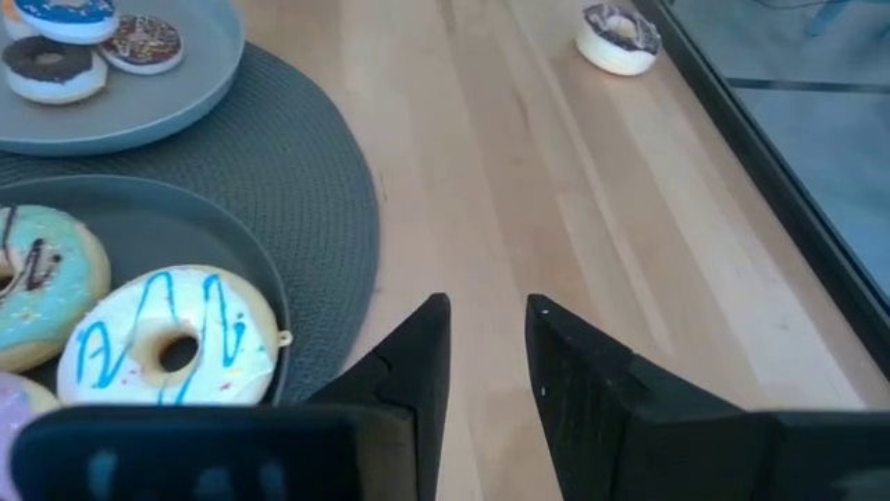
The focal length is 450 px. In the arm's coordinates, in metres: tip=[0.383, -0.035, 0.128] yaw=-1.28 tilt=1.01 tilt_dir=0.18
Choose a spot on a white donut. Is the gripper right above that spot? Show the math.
White donut: at (168, 350)
Where the gripper would land: (416, 452)
Offset right in the image ≈ -0.117 m
Offset up in the image ≈ 0.034 m
Image right, in the arm's axes = (cos(yaw), sin(yaw)) = (cos(-1.28), sin(-1.28)) = (0.287, -0.958)
Image up, in the arm's axes = (-sin(yaw), cos(yaw)) = (0.958, 0.287)
Move = offset right * image right + offset up * image up = -0.117 * (0.287, -0.958) + 0.034 * (0.958, 0.287) = (-0.001, 0.122) m
Goal = tip + move = (0.383, -0.035) + (-0.001, 0.122) = (0.382, 0.087) m
Length of the move = sqrt((-0.001)^2 + 0.122^2) = 0.122 m
Lined up (within 0.02 m)? 0.122 >= 0.02, so no
